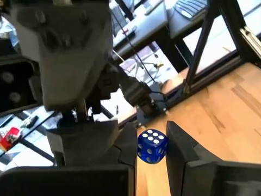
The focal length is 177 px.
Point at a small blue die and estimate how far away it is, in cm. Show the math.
Pixel: (152, 146)
Opposite edges: (151, 164), (153, 129)
Size in pixels = √((153 − 151)² + (164 − 129)²) = 35 px
True size ≈ 1.8 cm
Depth = focal length × true size / size in pixels = 177 × 1.8 / 35 = 9.1 cm
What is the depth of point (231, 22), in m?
0.537
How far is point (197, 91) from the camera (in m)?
0.628
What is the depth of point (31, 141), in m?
3.404
